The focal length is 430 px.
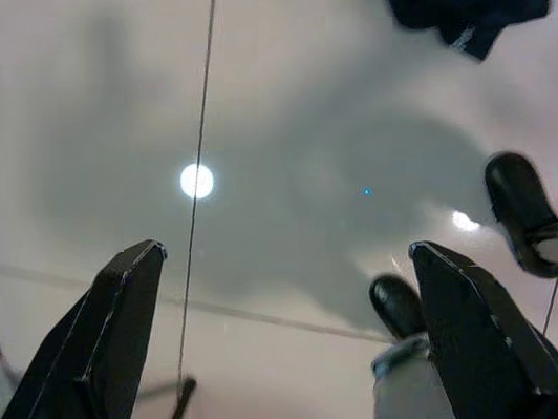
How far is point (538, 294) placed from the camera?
678 millimetres

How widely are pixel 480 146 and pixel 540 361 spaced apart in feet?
2.082

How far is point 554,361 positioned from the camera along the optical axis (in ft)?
0.237

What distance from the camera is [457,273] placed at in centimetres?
9.2

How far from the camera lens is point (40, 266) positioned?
82.3cm

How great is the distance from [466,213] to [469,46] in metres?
0.242

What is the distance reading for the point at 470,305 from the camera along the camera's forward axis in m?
0.086

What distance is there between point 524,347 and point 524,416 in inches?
0.42

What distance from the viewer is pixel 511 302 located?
8.2 centimetres

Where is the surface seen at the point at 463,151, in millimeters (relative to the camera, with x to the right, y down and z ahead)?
(272, -86, 646)

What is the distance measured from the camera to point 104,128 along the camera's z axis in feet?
2.533

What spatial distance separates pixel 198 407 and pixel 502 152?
0.674m

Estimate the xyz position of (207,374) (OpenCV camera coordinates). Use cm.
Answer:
(-13.0, 29.7, 77.5)

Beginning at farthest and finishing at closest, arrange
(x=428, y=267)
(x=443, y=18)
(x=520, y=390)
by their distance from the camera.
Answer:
(x=443, y=18)
(x=428, y=267)
(x=520, y=390)

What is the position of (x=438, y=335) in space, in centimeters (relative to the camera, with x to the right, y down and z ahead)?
(3.7, 2.9, 10.1)

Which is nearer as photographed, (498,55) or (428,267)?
(428,267)

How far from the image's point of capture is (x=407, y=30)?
61.9 cm

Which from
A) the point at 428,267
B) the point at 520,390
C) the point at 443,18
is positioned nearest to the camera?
the point at 520,390

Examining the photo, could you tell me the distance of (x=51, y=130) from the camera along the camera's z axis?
80.4cm

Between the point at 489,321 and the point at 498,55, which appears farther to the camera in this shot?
the point at 498,55

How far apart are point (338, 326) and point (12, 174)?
68.0cm

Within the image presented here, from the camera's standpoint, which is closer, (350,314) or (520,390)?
(520,390)
